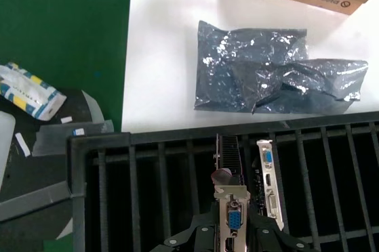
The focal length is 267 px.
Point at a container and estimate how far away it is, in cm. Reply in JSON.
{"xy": [278, 78], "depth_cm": 42.9}
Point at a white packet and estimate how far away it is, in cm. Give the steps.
Location: (28, 87)
Endpoints: (17, 106), (36, 77)
Span in the image = sqrt((36 - 17)^2 + (106 - 77)^2) = 35 px
Physical span: about 10.9 cm
Distance = focal length * physical span / span in the image = 267 * 10.9 / 35 = 83.2 cm
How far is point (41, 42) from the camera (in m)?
1.20
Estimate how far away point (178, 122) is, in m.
0.50
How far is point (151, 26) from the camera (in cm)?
53.1
